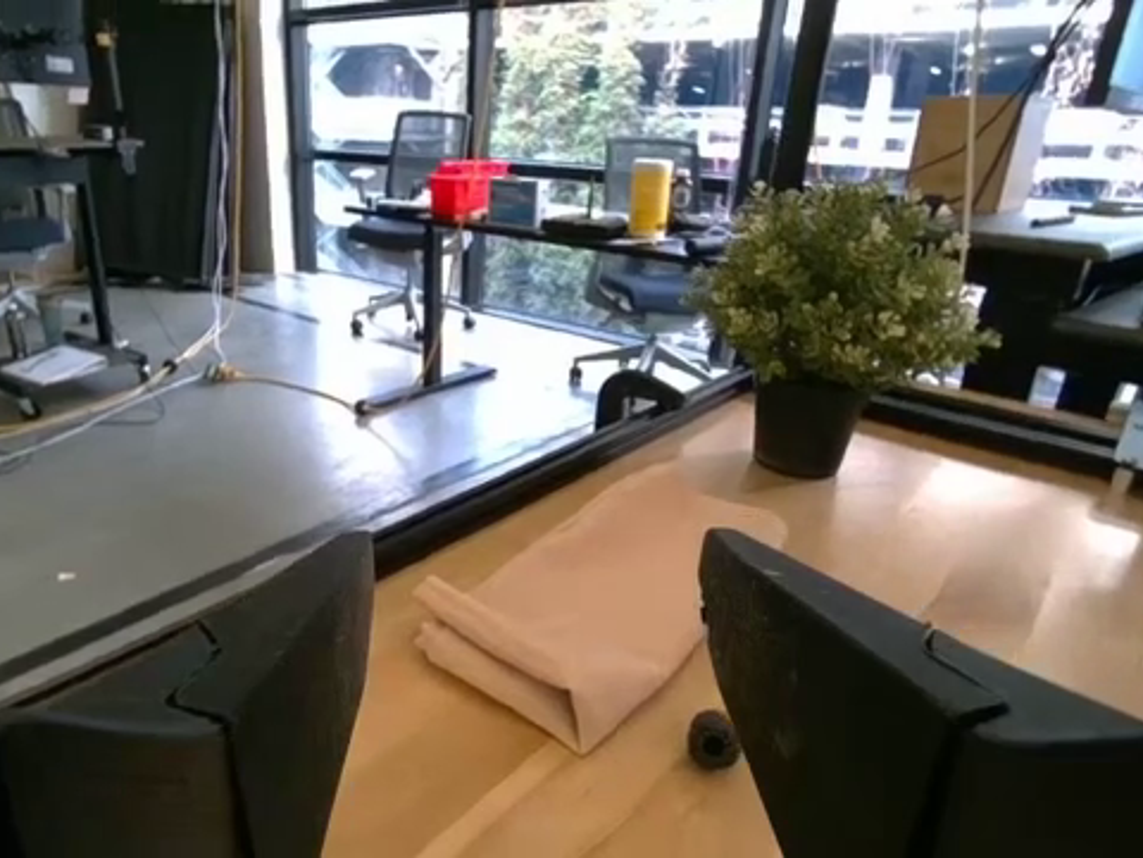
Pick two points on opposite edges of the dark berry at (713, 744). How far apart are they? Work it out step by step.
Physical span ≈ 2.3 cm
Edges: (713, 709), (713, 768)
Apparent span = 768 - 709 = 59 px
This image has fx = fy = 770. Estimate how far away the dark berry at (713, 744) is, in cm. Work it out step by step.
Distance = focal length · physical span / apparent span = 770 · 2.3 / 59 = 30.0 cm
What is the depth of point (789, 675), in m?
0.081
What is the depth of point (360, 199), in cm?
449.6
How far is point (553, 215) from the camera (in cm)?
240.3
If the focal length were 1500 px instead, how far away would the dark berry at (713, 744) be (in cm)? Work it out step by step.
Distance = focal length · physical span / apparent span = 1500 · 2.3 / 59 = 58.5 cm
